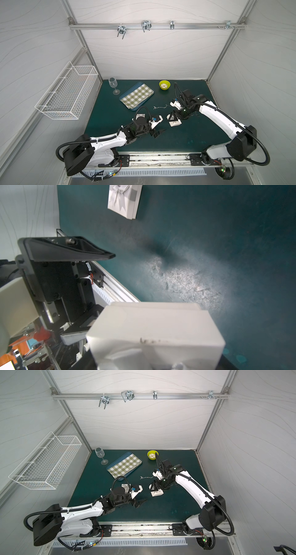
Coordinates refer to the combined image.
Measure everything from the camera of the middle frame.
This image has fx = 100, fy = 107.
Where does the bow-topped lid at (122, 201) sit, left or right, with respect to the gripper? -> left
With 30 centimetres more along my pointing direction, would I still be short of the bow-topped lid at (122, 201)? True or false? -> false
